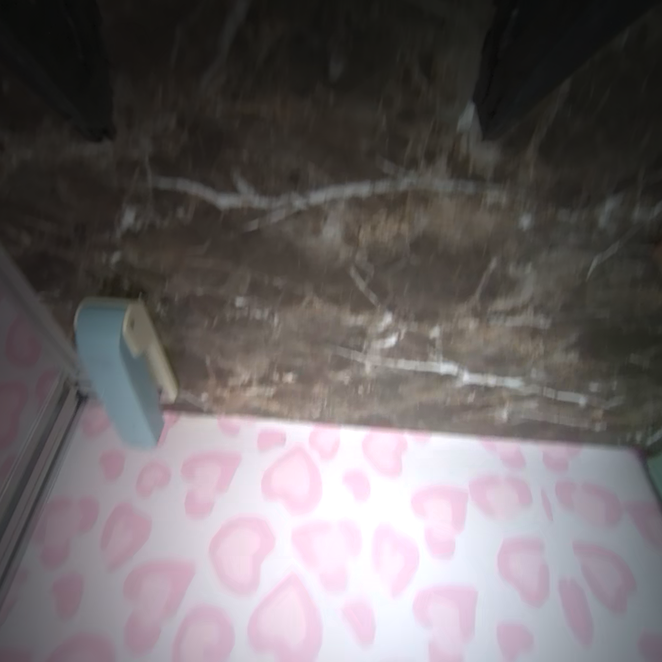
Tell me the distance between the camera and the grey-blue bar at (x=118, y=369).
Around 11.1 inches
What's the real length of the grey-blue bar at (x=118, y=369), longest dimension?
Around 5.6 inches
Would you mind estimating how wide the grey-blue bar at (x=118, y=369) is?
Around 2.7 inches
